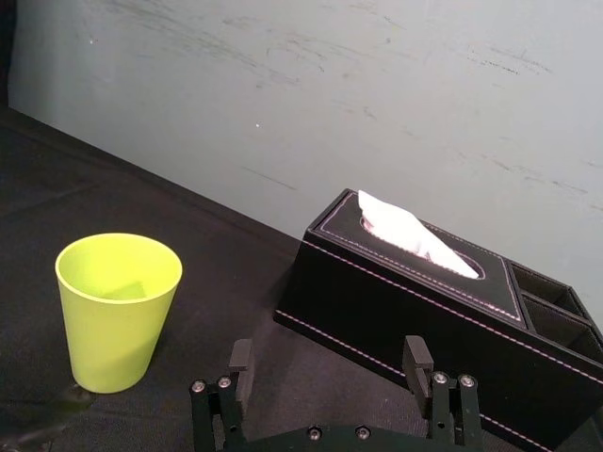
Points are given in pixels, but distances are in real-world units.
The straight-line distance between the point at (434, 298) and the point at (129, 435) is 8 inches.
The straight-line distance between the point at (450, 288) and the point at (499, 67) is 17 inches.
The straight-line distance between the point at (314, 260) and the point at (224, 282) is 4 inches.
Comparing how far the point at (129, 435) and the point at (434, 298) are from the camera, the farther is the point at (434, 298).
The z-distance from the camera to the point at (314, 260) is 11 inches.
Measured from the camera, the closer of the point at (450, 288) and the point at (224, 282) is the point at (450, 288).
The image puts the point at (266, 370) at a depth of 11 inches.
